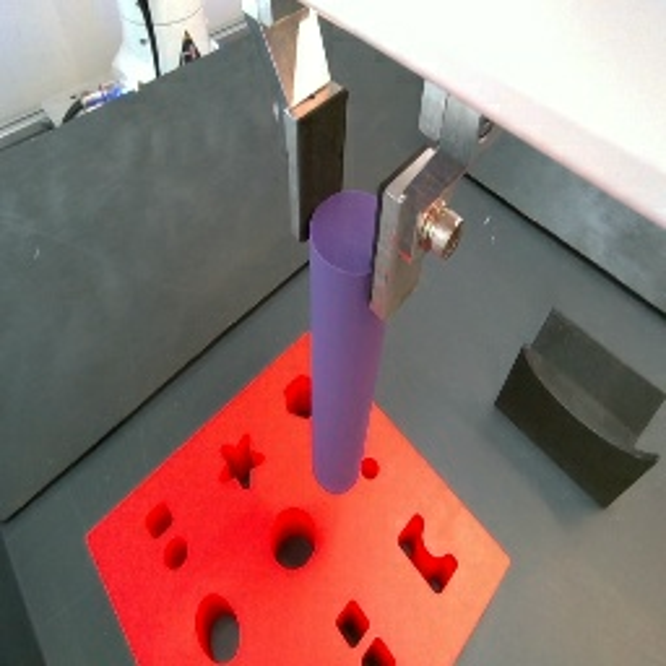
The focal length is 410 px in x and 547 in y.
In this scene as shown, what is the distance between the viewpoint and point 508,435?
0.407m

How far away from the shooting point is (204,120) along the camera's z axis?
43.6 centimetres

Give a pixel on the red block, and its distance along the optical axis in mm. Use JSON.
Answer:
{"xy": [196, 534], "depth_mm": 307}

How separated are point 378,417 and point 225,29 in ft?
2.520

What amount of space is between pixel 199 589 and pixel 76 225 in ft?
0.887

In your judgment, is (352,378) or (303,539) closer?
(352,378)

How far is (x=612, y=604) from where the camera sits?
1.096 feet

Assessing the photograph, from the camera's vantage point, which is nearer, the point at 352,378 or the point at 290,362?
the point at 352,378

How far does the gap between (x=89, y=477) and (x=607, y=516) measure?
0.480 m

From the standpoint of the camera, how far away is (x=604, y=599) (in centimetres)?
33.6

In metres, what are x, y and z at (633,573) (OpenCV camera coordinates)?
(0.264, 0.153, 0.346)

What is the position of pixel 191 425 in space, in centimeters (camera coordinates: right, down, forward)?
(-13.4, 6.7, 40.7)

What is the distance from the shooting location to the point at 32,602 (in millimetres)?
328

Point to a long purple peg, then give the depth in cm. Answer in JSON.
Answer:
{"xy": [339, 352], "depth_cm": 17.3}

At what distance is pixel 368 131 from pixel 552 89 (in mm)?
516

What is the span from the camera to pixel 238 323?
0.469 m

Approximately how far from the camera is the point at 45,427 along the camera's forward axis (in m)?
0.366

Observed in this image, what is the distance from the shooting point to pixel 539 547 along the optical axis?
1.166 ft

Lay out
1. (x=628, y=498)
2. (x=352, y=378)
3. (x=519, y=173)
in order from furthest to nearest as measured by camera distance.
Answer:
(x=519, y=173) → (x=628, y=498) → (x=352, y=378)
